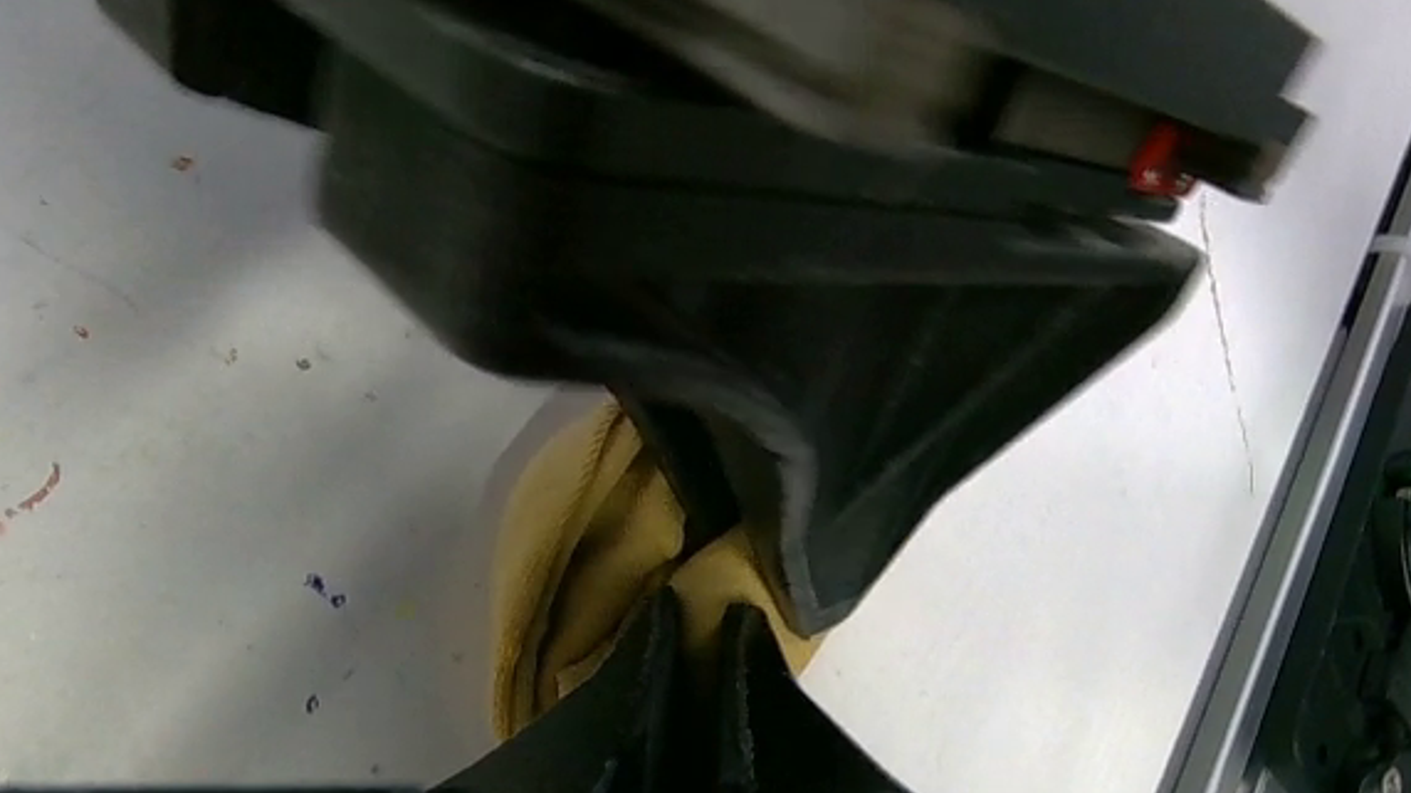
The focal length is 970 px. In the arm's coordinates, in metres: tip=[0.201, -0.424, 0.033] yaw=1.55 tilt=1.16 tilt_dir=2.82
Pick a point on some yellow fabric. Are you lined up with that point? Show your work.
Yellow fabric: pixel (594, 520)
Spot straight below the gripper: (709, 622)
Error right in the image ≈ -0.019 m
Error up in the image ≈ 0.015 m
Image right, in the arm's axes = (cos(yaw), sin(yaw)) = (cos(1.55), sin(1.55)) = (0.021, 1.000)
Image up, in the arm's axes = (-sin(yaw), cos(yaw)) = (-1.000, 0.021)
Move = error right × image right + error up × image up = -0.019 × (0.021, 1.000) + 0.015 × (-1.000, 0.021) = (-0.015, -0.019) m
Target = tip + move = (0.201, -0.424) + (-0.015, -0.019) = (0.186, -0.443) m
Distance to move = √((-0.015)² + (-0.019)²) = 0.024 m
Lined up (within 0.02 m)? 0.024 ≥ 0.02, so no
